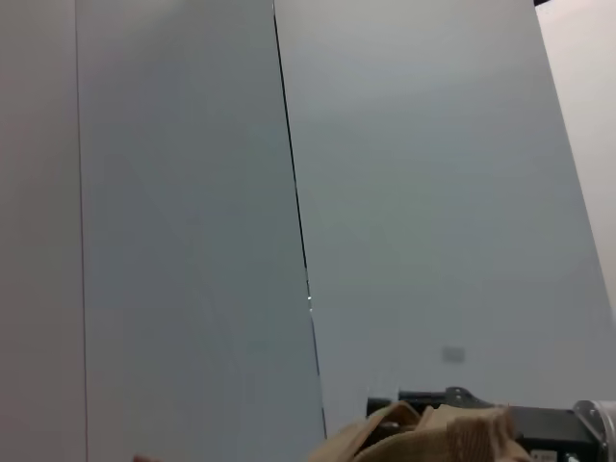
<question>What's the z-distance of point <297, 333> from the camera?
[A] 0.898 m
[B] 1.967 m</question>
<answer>A</answer>
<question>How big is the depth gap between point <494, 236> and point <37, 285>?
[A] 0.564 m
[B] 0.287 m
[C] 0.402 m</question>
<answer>B</answer>
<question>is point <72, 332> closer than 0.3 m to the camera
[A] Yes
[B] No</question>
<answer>B</answer>
